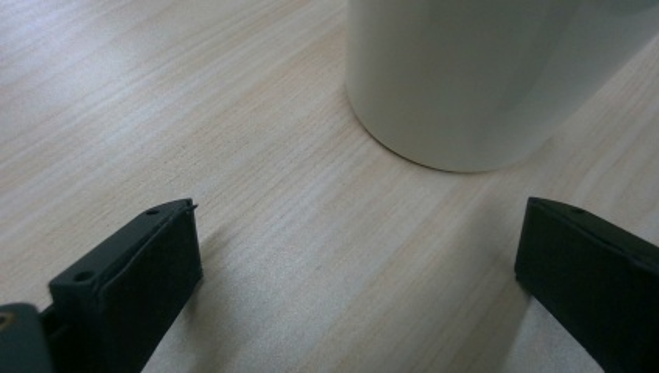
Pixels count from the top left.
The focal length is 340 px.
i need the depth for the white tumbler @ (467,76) About 8 centimetres from the camera.
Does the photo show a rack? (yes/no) No
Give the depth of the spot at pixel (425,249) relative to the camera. 10 centimetres.
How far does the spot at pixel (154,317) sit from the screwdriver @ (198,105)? I can't see the screwdriver here.
